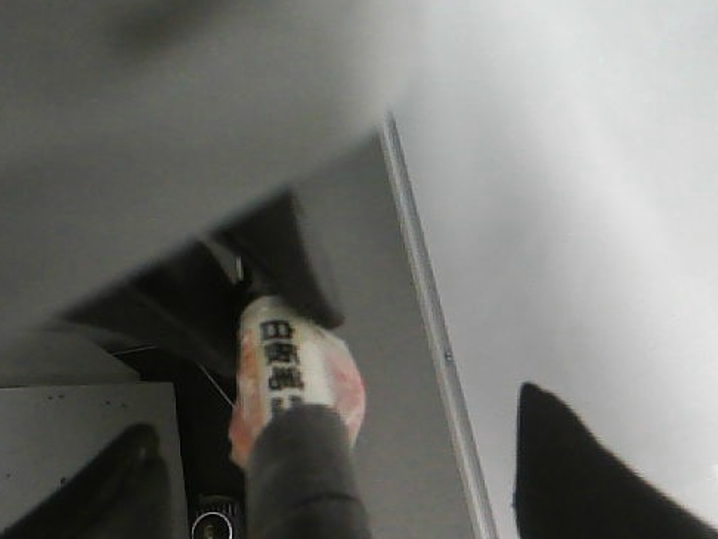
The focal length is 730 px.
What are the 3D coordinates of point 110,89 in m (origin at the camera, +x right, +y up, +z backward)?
(-0.029, 0.021, -0.084)

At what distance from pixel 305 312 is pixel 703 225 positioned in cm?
20.6

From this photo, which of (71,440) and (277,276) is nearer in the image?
(277,276)

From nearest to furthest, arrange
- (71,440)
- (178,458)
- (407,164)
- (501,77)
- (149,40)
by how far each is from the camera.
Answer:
(149,40)
(501,77)
(407,164)
(71,440)
(178,458)

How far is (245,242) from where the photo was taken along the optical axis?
12.2cm

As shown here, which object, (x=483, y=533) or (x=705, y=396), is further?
(x=483, y=533)

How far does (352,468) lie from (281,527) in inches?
0.73

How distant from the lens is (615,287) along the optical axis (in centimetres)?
32.5

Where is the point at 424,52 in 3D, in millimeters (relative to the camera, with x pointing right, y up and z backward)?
(39, 130, -440)

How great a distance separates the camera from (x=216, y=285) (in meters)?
0.145

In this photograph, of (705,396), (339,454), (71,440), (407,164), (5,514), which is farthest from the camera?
(71,440)

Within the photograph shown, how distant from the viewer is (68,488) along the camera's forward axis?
3.53 inches

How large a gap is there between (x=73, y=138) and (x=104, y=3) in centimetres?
1.7

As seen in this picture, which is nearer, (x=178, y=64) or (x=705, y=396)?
(x=178, y=64)

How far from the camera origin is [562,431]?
4.11 inches

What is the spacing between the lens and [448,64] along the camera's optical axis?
1.382ft

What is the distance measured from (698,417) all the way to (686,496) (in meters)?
0.033

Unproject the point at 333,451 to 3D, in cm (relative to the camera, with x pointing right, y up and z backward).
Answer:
(-0.4, -2.9, -11.5)

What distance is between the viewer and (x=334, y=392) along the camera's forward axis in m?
0.133

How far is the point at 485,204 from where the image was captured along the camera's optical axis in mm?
397

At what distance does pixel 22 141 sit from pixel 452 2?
0.371 metres

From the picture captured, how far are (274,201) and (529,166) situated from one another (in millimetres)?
272

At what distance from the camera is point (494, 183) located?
39.1 cm
